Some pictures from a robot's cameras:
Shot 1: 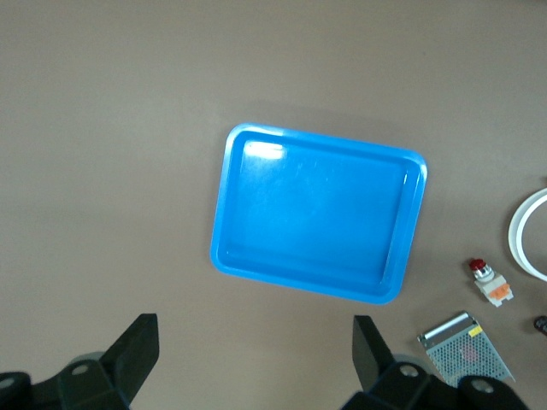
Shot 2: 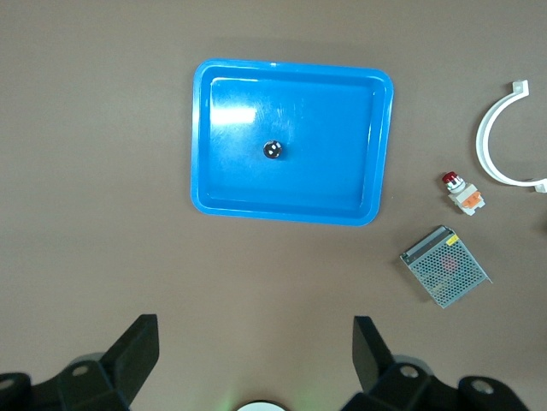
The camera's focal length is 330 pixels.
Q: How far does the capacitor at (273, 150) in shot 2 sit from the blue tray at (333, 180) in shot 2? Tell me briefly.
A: Roughly 5.0 inches in a straight line.
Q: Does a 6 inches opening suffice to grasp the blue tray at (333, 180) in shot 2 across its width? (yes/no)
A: no
